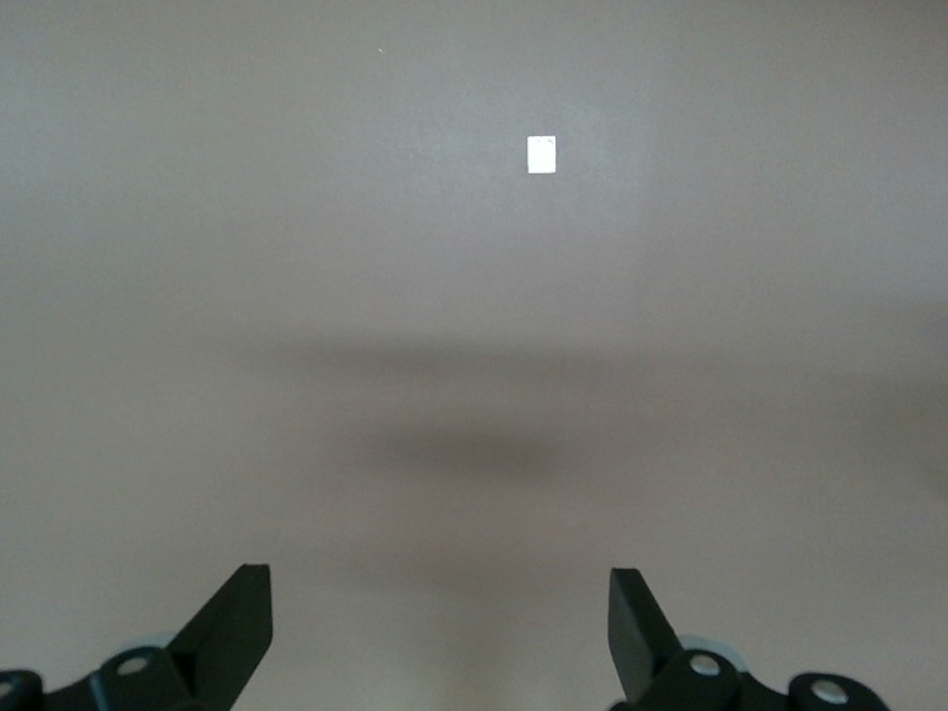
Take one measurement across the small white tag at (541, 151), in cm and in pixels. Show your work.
True size ≈ 3.1 cm
Endpoints: (541, 137), (541, 174)
Size in pixels = 174 − 137 = 37 px
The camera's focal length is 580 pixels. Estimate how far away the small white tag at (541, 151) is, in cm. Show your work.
Distance from the camera = focal length × true size / size in pixels = 580 × 3.1 / 37 = 48.6 cm
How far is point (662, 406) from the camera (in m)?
0.547
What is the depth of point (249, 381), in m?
0.554
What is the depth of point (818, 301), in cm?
52.2
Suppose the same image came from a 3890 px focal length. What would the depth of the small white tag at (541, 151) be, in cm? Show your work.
Distance from the camera = focal length × true size / size in pixels = 3890 × 3.1 / 37 = 325.9 cm
